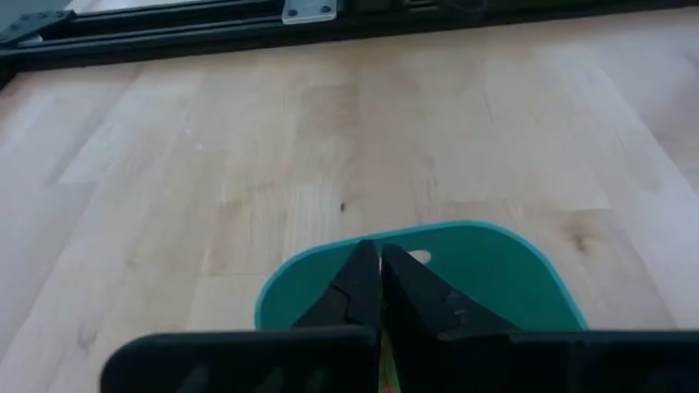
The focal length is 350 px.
<question>Please estimate how far the tub at x=493, y=268 lies from pixel x=281, y=178. Tell me briefly.</question>
<answer>Around 14.7 centimetres.</answer>
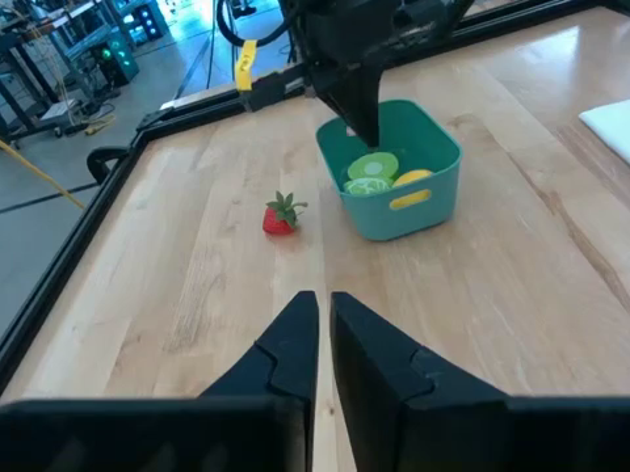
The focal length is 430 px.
<question>Please estimate how far pixel x=87, y=178 lies from the teal tupperware at x=431, y=197. Tell me briefly.</question>
<answer>Around 295.0 centimetres.</answer>
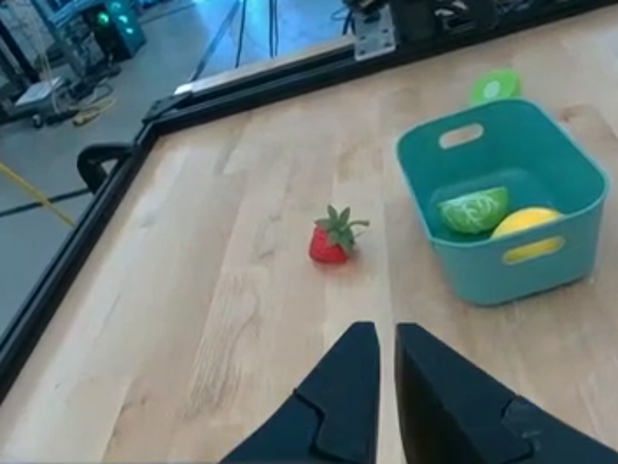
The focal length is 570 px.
<question>Please estimate how far pixel x=258, y=328 lies from the teal tub at x=508, y=258. Tell me briefly.</question>
<answer>Around 17.9 centimetres.</answer>
